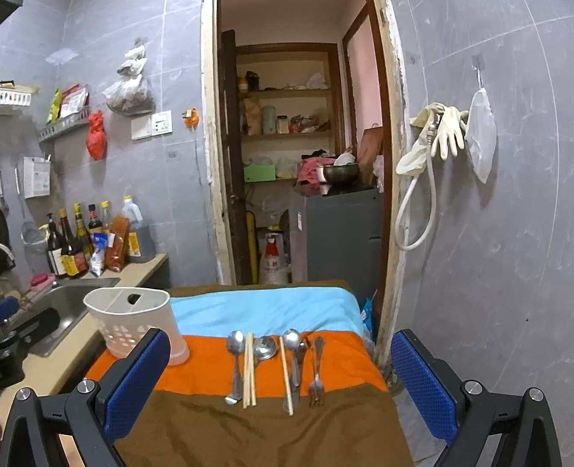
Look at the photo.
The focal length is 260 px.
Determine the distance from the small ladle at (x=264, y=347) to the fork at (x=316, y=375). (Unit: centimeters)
10.3

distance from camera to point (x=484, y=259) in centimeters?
63.0

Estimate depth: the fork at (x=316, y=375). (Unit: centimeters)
37.6

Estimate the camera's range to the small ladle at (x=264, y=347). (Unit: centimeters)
42.6

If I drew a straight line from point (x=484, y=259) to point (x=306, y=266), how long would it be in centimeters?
93.4

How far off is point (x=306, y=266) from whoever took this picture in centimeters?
141.5

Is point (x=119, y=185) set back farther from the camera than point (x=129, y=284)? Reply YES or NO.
YES

